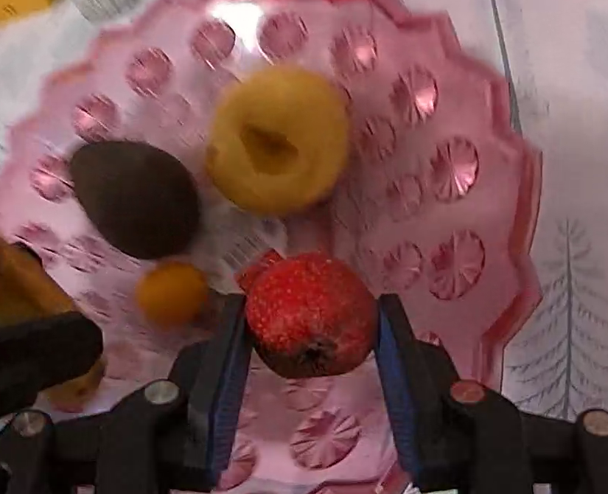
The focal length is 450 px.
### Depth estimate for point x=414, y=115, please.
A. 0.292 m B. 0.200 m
B

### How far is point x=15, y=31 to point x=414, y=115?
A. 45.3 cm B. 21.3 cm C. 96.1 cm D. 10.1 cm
A

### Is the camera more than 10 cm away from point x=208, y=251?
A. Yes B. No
A

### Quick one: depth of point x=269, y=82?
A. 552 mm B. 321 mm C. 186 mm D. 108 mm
C

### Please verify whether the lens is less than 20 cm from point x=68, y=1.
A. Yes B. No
B

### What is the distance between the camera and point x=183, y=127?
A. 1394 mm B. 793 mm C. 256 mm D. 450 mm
C

